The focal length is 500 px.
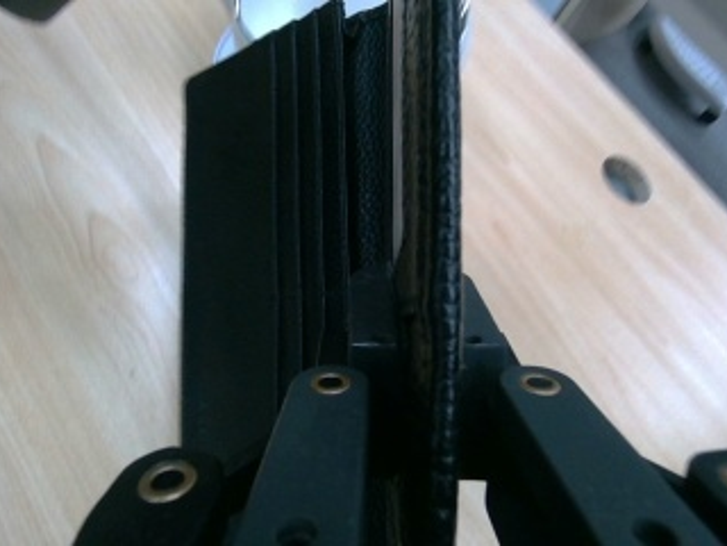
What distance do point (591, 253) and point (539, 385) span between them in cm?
32.8

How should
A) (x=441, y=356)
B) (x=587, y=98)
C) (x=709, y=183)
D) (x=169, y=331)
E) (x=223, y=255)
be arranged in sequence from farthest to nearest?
(x=709, y=183) > (x=587, y=98) > (x=169, y=331) > (x=223, y=255) > (x=441, y=356)

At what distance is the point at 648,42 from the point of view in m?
1.742

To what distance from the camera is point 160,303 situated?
252 mm

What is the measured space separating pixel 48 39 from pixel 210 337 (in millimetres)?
249

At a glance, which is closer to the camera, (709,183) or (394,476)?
(394,476)

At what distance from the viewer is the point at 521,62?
17.66 inches

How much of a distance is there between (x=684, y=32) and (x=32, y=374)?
4.840 ft

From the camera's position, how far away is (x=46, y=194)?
0.849ft

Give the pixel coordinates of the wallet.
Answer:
(430, 205)

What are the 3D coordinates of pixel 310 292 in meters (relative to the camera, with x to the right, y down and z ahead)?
(-0.016, 0.006, 0.145)

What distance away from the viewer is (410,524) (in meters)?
0.076

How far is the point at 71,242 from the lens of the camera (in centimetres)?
25.2

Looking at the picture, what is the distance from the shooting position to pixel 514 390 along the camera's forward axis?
70mm

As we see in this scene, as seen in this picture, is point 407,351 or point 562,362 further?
point 562,362

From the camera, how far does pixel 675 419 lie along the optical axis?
0.323 m

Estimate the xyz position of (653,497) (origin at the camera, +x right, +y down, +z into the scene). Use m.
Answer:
(0.030, 0.023, 0.051)

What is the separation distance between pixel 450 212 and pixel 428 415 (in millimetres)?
30
